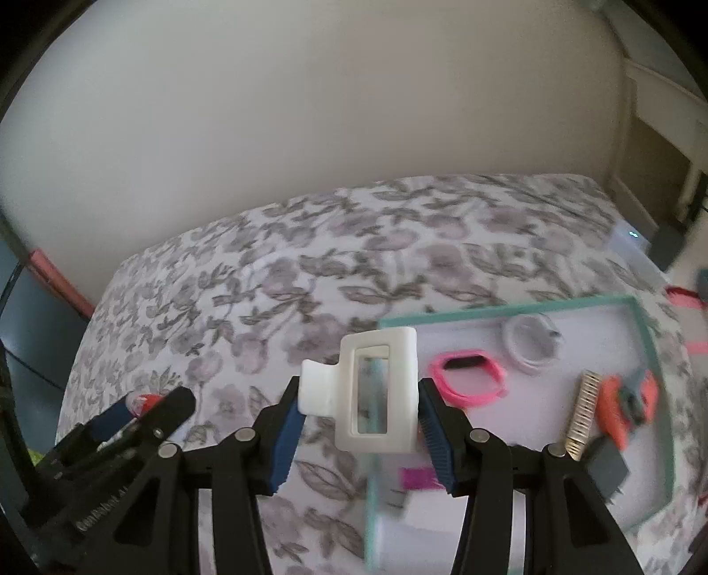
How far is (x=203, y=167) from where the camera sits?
1.452ft

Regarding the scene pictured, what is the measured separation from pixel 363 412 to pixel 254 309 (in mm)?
276

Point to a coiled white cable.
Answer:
(531, 345)

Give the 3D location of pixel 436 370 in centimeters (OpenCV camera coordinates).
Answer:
(6.4, 4.9, 21.7)

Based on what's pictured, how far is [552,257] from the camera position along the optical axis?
267mm

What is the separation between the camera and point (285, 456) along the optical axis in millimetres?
76

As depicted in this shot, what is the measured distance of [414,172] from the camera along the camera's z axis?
436 millimetres

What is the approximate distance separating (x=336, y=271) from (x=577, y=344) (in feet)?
0.947

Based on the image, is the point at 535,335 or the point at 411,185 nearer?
the point at 535,335

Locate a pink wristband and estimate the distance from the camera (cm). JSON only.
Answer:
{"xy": [469, 380], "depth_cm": 22.2}

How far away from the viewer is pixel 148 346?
0.366 m

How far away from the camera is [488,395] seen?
0.630ft

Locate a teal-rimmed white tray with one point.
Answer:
(641, 318)

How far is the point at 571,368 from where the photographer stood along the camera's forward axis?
0.197 metres

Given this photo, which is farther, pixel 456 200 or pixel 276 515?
pixel 456 200

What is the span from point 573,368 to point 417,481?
7.11 inches

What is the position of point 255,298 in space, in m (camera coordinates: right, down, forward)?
(-0.140, -0.017, 0.348)

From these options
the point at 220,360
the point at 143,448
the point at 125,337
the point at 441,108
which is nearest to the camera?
the point at 143,448

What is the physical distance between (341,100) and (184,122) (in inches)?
12.52

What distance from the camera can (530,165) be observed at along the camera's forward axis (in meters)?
0.380

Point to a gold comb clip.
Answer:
(584, 411)
